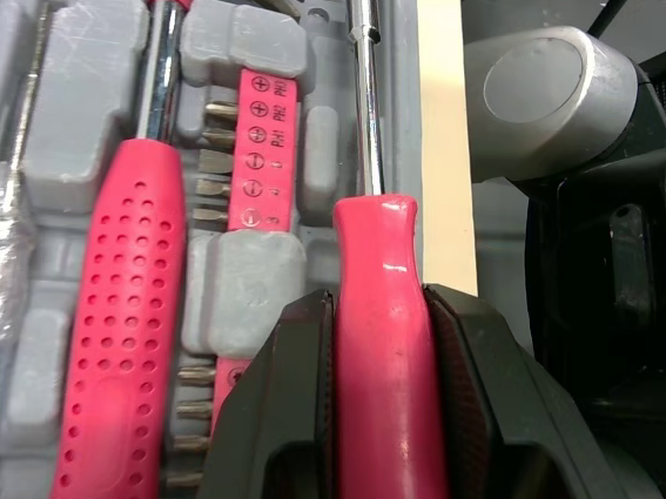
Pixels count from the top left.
- I'm trying to tell which is farther from the camera, pixel (284, 209) or pixel (545, 98).
- pixel (545, 98)
- I'm trying to tell which is farther from the camera, pixel (173, 314) or pixel (572, 153).
- pixel (572, 153)
- I'm trying to tell which is farther from the camera, pixel (163, 303) or pixel (632, 234).
- pixel (632, 234)
- how far away is the pink bit strip located at (259, 156) from the camera in this shot
- 12.0 cm
- For this image, determine the depth of pixel (174, 216).
- 11.2 cm
